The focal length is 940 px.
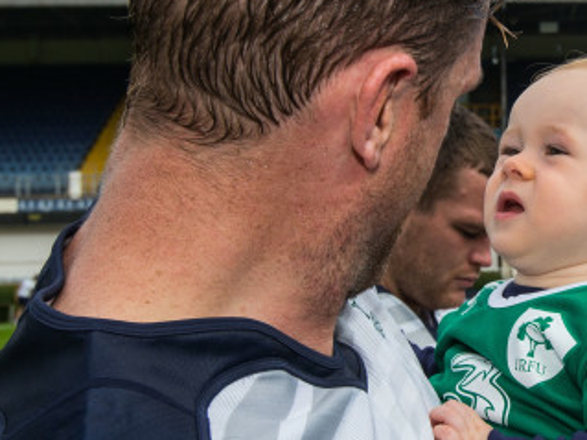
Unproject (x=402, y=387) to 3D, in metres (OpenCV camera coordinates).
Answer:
(0.16, 0.24, 1.38)

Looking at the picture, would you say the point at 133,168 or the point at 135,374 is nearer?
the point at 135,374

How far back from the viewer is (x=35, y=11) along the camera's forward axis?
2871cm

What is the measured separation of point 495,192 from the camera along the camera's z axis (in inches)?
69.9

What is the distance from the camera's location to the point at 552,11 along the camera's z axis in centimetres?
2731

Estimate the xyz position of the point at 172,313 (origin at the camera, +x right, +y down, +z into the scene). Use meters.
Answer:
(-0.13, 0.10, 1.08)

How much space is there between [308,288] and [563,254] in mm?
699

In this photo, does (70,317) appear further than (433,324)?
No

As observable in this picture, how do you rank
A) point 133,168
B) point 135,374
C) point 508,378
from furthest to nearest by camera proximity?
point 508,378 > point 133,168 > point 135,374

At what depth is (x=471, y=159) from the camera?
290cm

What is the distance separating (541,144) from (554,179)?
0.09m

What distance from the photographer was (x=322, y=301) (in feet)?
4.04

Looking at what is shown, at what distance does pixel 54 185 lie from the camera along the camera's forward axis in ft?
93.3

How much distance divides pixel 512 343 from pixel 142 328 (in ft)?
2.61

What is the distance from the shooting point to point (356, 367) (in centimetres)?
126

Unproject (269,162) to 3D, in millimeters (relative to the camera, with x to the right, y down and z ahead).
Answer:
(-28, -69, 1142)

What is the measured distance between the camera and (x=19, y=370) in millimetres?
1075

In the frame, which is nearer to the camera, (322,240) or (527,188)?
(322,240)

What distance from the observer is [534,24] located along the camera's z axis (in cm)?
2843

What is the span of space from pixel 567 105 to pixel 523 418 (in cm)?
59

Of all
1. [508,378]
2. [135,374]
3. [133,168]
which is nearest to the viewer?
[135,374]

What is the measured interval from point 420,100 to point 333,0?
0.68ft

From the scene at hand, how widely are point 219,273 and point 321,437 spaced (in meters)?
0.22
